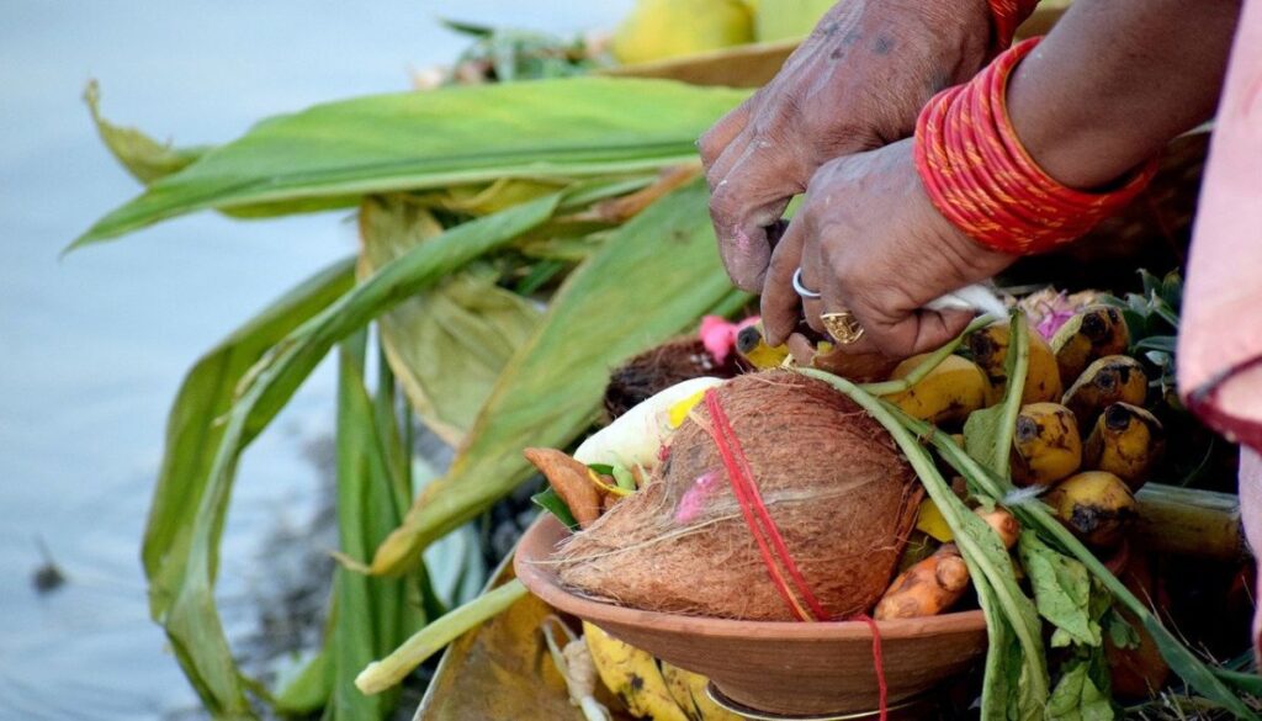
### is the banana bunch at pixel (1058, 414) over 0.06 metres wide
Yes.

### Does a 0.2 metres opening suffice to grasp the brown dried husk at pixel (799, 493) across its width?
Yes.

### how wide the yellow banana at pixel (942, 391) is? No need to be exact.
Roughly 0.03 metres.

